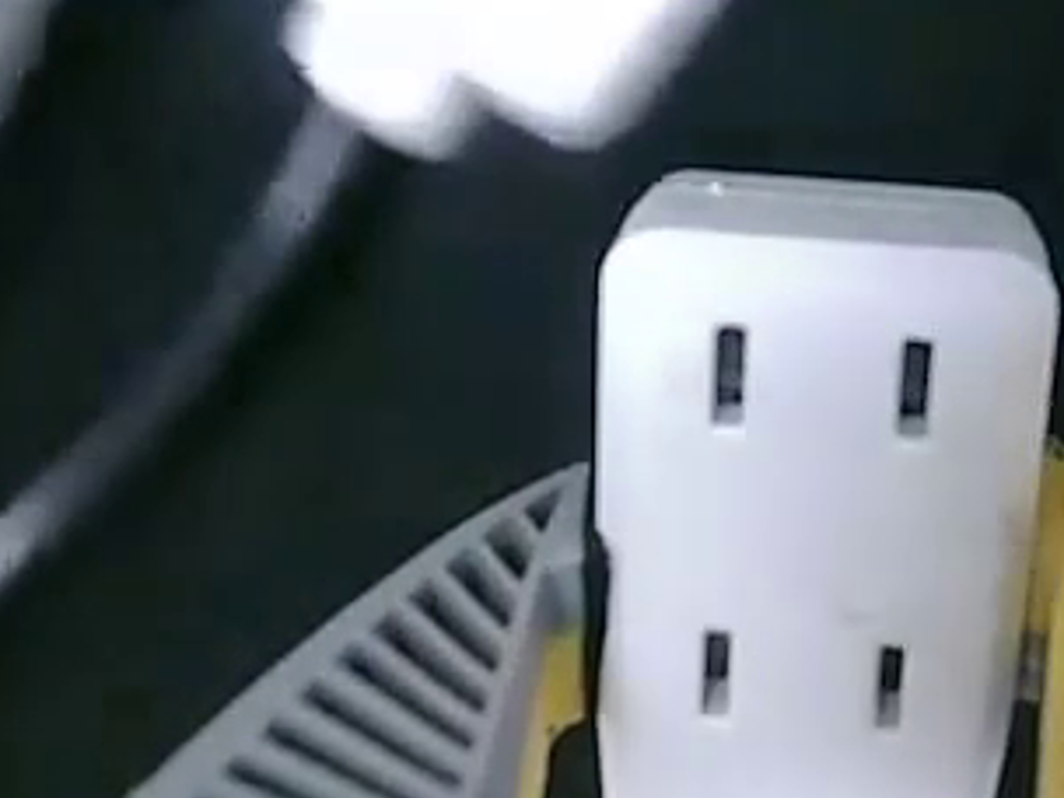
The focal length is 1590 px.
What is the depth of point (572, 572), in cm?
11.2
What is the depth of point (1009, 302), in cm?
10.9
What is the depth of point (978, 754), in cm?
12.2
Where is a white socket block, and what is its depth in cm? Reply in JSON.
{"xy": [824, 365], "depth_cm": 11.0}
